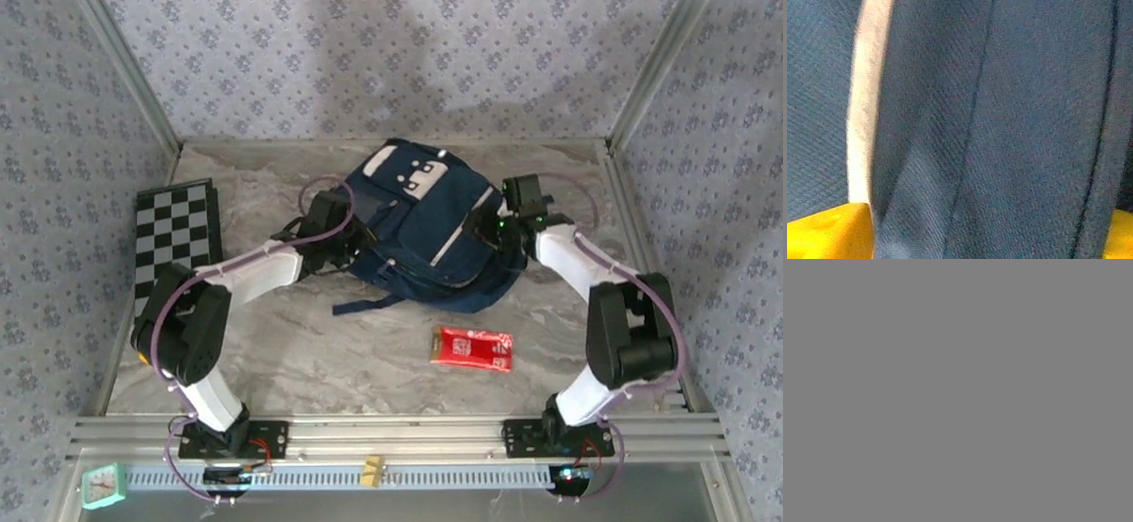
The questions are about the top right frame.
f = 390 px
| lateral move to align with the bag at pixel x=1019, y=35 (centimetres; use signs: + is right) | 1.1 |
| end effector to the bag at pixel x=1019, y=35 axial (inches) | 0.2 |
